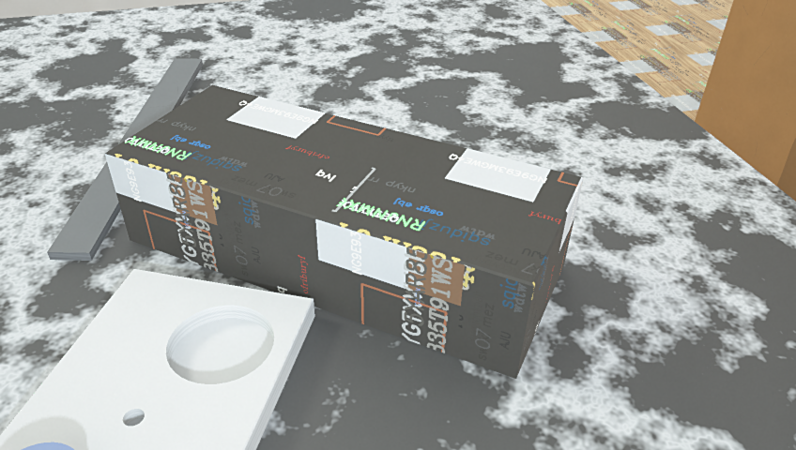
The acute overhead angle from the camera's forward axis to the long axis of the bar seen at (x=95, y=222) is 0°.
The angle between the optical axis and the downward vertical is 52°.
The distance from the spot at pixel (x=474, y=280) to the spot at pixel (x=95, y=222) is 195 mm.
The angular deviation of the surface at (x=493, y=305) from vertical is 0°.
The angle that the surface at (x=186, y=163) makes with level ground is 0°.
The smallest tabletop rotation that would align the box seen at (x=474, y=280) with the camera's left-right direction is 25°.
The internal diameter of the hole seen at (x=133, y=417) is 7 mm.
